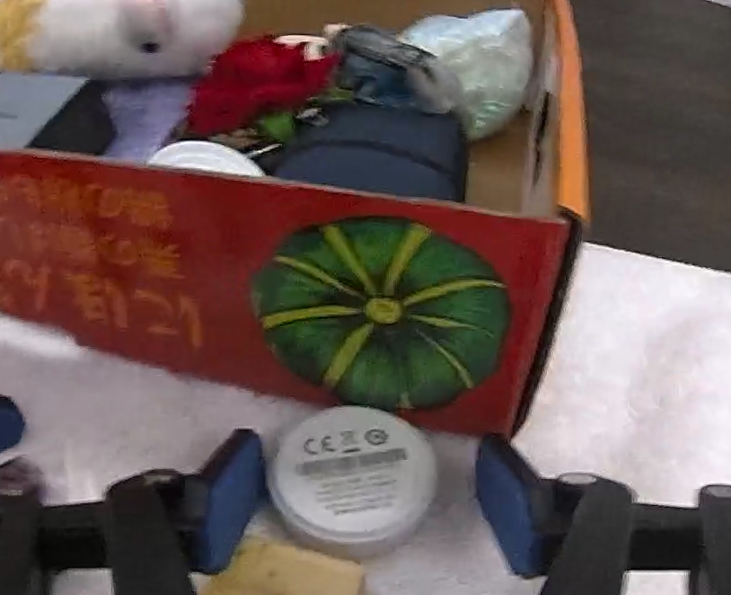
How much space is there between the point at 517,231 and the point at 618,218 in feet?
0.520

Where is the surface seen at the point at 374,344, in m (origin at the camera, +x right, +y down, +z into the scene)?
(0.002, 0.011, 0.153)

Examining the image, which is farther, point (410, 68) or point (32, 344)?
point (410, 68)

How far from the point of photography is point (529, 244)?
0.128 metres

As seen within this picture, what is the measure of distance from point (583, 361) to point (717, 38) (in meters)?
0.469

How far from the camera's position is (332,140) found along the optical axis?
0.217 meters

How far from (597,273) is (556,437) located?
77mm

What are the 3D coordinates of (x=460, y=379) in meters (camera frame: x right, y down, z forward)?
(0.022, 0.019, 0.154)

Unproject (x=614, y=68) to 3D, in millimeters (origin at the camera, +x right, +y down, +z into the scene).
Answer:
(167, -153, 407)

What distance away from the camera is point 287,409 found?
0.574 feet

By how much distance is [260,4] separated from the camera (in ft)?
1.072

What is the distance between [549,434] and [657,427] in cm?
3.3

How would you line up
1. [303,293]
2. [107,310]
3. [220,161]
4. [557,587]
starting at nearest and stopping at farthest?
[557,587] < [303,293] < [107,310] < [220,161]

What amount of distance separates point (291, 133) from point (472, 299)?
0.371 ft

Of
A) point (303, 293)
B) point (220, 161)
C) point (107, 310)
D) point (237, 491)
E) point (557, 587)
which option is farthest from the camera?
point (220, 161)

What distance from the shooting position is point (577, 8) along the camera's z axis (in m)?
0.526

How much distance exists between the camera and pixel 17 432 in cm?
15.9

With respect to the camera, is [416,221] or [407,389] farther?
[407,389]

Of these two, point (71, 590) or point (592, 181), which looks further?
point (592, 181)

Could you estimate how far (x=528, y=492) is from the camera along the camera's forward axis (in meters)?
0.105

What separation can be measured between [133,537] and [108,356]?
4.61 inches

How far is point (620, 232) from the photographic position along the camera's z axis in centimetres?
25.6

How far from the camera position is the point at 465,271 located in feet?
0.441
